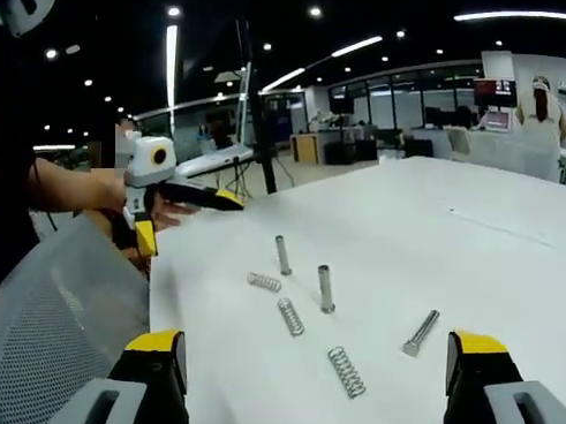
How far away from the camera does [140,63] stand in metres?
3.337

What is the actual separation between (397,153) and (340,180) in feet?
15.206

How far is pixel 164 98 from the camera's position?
4804mm

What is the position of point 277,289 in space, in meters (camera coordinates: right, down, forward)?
(-0.009, 0.101, 0.308)

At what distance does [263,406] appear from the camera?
0.156 metres

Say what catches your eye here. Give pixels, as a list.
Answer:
- mesh chair (39, 326)

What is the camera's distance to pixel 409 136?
14.732ft

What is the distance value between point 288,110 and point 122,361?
6.066m

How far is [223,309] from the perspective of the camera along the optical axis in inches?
11.49

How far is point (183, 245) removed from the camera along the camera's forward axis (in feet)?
1.687

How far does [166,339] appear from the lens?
0.120m

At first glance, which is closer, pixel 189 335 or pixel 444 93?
pixel 189 335

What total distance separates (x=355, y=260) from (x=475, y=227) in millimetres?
257

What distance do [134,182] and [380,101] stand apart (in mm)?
6086

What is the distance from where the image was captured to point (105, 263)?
31.0 centimetres

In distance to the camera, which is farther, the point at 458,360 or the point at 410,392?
the point at 410,392

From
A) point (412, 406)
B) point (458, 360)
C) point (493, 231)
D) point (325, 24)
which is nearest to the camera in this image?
point (458, 360)

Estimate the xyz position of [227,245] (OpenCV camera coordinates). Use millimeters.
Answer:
(-110, 65, 471)
